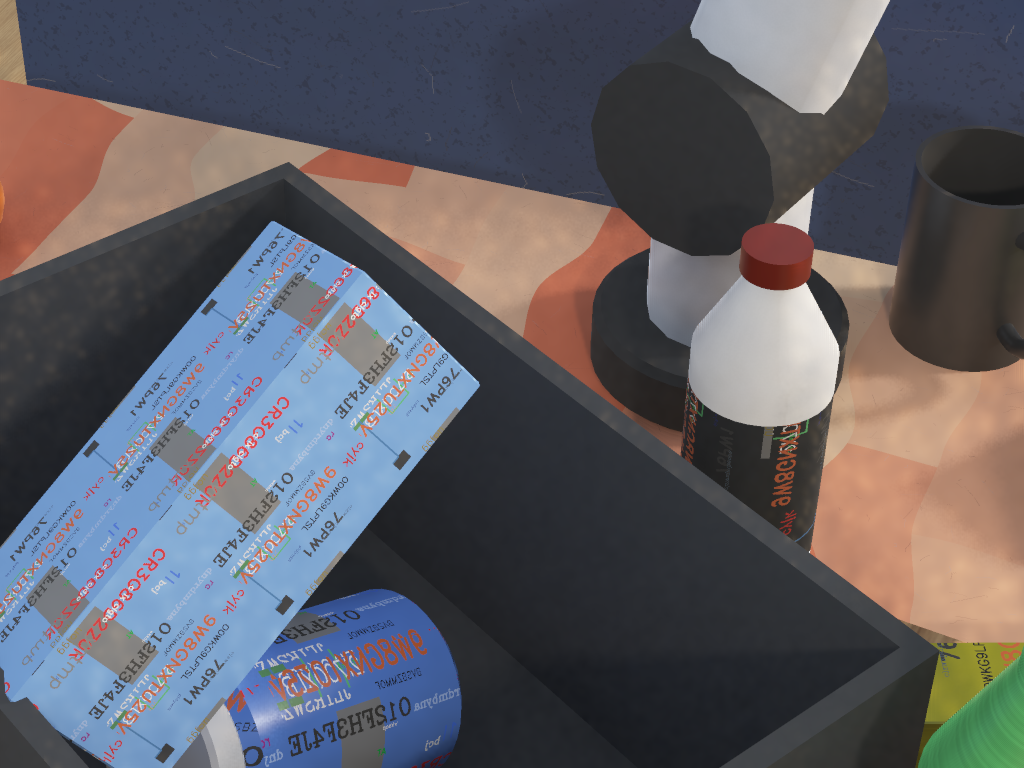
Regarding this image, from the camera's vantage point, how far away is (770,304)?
2.971 feet

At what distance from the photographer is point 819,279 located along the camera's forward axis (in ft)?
3.708

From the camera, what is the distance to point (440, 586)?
98.7 centimetres

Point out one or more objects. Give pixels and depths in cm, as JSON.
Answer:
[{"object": "box", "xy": [217, 500], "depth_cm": 72.7}]

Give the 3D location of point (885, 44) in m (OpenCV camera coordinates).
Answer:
(0.220, -0.200, 1.281)

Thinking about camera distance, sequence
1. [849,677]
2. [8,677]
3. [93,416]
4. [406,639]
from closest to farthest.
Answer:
[8,677] → [849,677] → [406,639] → [93,416]

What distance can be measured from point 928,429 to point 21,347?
456 millimetres

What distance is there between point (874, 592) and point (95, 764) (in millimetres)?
359

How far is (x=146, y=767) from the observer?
746mm

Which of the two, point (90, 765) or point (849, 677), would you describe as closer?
point (849, 677)

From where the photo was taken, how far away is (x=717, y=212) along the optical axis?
1.004 meters

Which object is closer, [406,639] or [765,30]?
[406,639]

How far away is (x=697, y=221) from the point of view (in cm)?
101.5

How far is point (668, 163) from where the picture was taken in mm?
1007

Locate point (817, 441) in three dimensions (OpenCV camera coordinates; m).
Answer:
(0.132, 0.025, 0.944)

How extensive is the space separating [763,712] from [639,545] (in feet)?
0.260

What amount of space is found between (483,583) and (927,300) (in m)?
0.306

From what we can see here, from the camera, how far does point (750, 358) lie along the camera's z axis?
0.911 m
